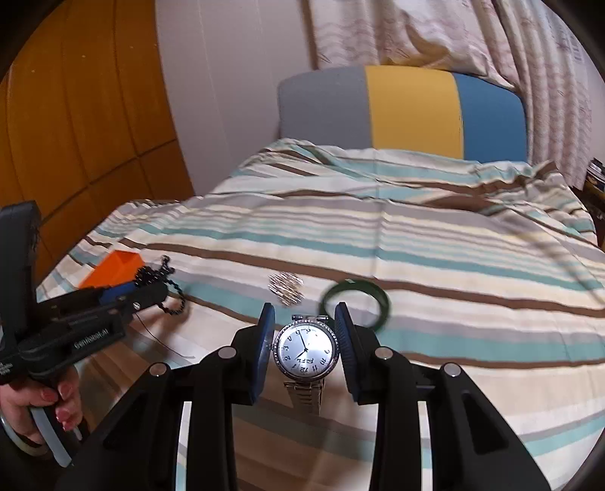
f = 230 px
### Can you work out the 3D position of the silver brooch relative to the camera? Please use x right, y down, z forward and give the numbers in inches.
(-0.7, 1.6, 10.1)

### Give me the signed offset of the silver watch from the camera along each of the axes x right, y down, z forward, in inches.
(0.1, 1.7, 3.9)

